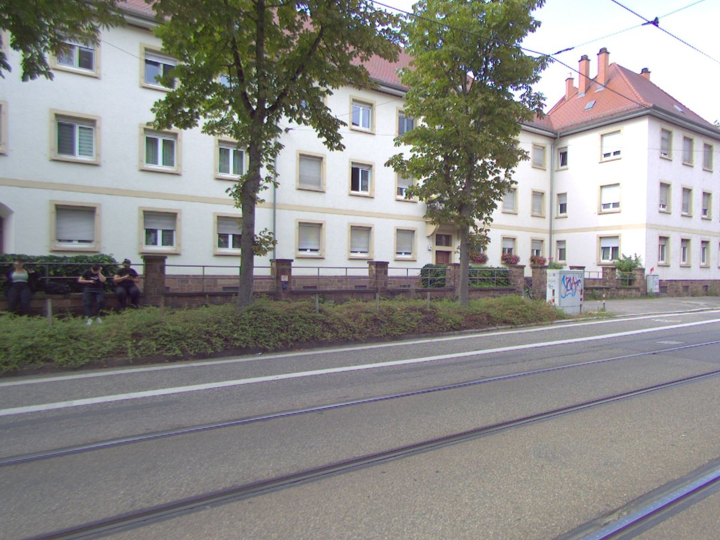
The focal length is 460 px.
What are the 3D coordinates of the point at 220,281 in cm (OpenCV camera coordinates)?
(-576, 47, 1929)

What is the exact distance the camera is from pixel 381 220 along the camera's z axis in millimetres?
23438

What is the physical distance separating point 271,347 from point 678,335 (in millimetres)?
9214

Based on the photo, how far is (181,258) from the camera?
1855 centimetres

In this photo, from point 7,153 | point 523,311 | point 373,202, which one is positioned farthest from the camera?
point 373,202

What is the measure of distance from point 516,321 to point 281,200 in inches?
468

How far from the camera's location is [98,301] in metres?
11.4

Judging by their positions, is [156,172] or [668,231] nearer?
[156,172]

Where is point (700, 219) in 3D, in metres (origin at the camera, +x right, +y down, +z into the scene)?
(22.19, -3.20, 29.38)

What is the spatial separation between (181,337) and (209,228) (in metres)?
11.6

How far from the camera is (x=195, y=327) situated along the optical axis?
859 centimetres

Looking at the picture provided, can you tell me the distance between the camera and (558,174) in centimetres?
3011

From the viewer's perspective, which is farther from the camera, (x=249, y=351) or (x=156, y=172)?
(x=156, y=172)

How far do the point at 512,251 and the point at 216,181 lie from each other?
18.0 metres

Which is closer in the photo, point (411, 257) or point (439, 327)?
point (439, 327)

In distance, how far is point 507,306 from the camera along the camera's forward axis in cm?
1327

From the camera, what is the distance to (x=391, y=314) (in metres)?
10.8

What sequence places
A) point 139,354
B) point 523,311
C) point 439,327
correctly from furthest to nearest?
1. point 523,311
2. point 439,327
3. point 139,354

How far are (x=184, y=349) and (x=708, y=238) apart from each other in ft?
113

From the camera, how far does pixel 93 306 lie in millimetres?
11375

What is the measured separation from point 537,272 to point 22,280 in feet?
61.3

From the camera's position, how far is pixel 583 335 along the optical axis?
34.1 ft

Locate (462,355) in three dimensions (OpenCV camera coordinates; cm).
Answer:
(178, 142, 795)
